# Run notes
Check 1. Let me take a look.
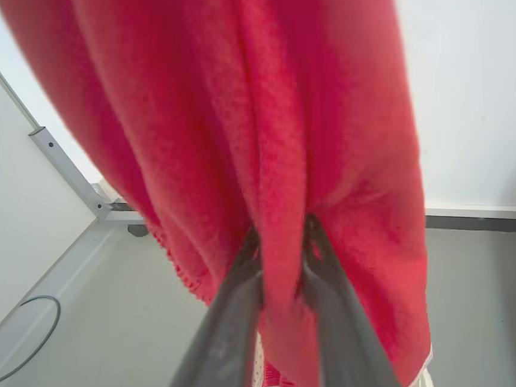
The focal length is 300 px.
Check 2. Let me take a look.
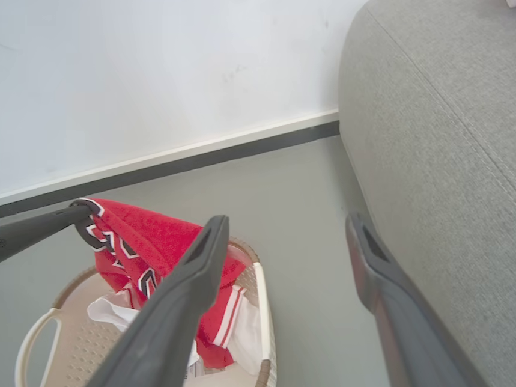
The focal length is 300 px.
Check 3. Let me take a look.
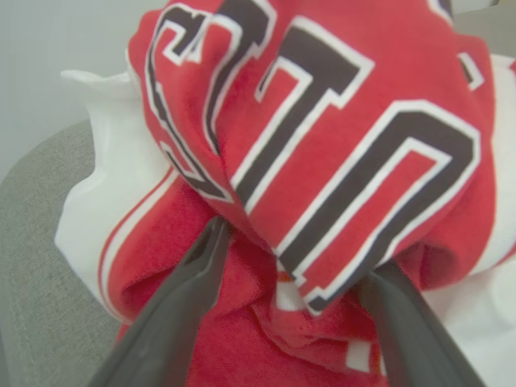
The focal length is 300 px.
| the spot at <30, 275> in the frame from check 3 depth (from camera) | 16.6 cm. |
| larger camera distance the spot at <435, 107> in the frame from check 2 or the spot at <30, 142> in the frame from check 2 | The spot at <30, 142> in the frame from check 2. |
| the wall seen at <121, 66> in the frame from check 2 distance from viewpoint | 60.0 cm. |
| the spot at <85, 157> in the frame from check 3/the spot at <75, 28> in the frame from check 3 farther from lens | The spot at <75, 28> in the frame from check 3. |
